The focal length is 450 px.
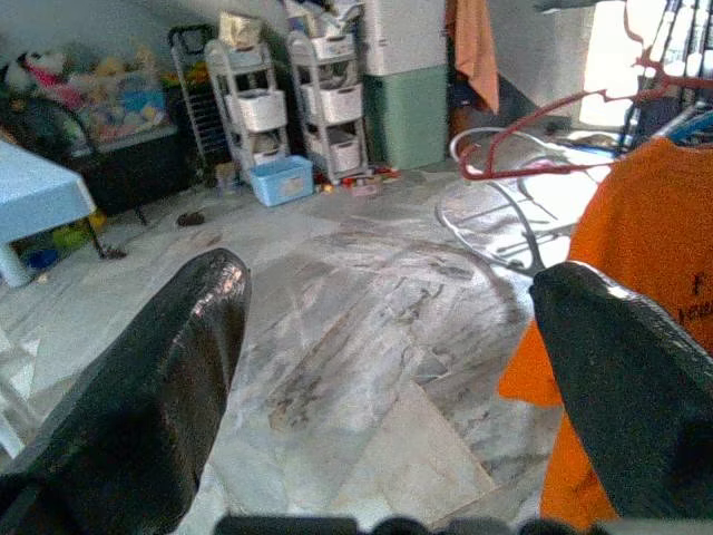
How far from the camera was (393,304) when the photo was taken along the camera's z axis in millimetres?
1431

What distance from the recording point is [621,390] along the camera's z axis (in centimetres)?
7.3

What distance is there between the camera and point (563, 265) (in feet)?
0.335

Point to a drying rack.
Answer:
(667, 33)

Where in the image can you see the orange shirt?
[635,256]

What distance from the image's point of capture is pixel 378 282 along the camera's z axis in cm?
154.8

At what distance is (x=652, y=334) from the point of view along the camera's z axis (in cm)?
6.9

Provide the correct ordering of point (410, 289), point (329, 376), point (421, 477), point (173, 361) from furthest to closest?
point (410, 289) → point (329, 376) → point (421, 477) → point (173, 361)

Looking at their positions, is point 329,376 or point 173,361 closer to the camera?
point 173,361

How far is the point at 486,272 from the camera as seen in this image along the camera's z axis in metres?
1.537

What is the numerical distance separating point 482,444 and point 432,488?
0.153 meters

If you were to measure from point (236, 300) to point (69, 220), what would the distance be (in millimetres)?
486

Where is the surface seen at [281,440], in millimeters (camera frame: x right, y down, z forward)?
(-172, 402, 1026)

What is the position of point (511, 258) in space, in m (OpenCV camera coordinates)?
(0.545, -0.018, 1.600)

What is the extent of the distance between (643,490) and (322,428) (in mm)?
1045

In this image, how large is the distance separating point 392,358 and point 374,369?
61 mm

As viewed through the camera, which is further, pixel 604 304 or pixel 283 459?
pixel 283 459

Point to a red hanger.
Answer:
(539, 171)

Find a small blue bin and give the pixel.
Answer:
(277, 178)

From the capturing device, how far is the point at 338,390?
1.140 meters

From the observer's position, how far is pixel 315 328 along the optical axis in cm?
136.9
